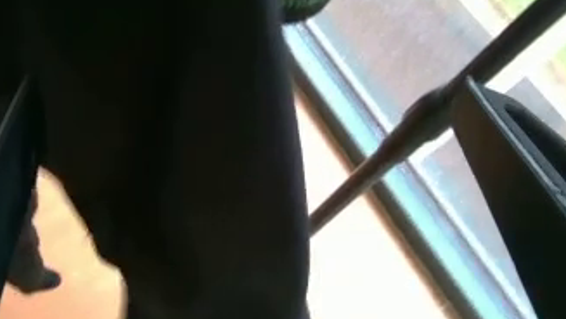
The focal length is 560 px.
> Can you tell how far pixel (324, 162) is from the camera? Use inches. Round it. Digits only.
56
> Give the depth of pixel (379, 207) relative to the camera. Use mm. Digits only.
1456
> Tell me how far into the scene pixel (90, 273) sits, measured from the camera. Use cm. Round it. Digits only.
109
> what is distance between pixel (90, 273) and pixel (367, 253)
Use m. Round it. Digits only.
0.64
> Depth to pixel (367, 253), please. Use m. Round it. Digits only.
1.37
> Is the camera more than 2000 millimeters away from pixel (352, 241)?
No.
